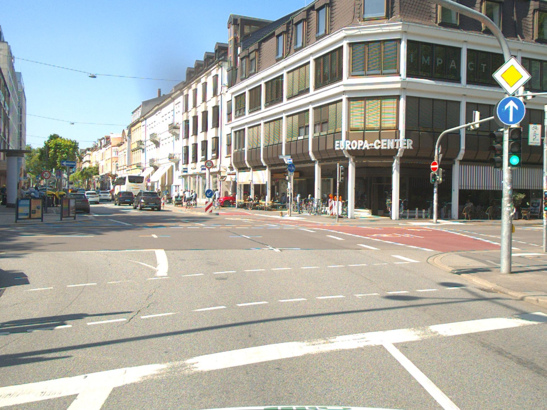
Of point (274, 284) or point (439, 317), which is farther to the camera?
point (274, 284)

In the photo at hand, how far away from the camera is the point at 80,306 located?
8118 millimetres

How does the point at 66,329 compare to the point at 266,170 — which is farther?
the point at 266,170

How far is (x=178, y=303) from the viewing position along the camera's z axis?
8.14m

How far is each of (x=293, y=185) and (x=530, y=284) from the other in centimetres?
3372

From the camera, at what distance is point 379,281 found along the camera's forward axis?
1059 cm

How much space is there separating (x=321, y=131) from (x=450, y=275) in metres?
27.2

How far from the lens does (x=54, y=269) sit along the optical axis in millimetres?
11533

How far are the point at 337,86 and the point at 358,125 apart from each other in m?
2.72

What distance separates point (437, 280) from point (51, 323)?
721 centimetres

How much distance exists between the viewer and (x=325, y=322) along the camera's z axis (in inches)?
274

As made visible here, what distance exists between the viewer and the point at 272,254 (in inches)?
565

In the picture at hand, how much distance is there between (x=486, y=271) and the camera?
38.1 ft

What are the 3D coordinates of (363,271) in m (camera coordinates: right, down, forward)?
(1.94, 1.36, 11.91)

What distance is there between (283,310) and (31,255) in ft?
28.5

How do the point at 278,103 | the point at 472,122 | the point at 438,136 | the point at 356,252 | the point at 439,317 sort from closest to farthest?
1. the point at 439,317
2. the point at 356,252
3. the point at 472,122
4. the point at 438,136
5. the point at 278,103

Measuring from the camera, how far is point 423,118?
3440cm

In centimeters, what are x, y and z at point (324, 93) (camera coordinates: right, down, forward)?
(341, -708, 3653)

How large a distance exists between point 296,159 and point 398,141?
1064 centimetres

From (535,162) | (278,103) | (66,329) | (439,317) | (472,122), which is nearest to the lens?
(66,329)

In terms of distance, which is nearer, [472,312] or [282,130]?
[472,312]

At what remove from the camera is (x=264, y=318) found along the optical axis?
7.08 metres

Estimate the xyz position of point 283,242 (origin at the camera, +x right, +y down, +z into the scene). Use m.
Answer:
(0.30, 1.13, 17.24)
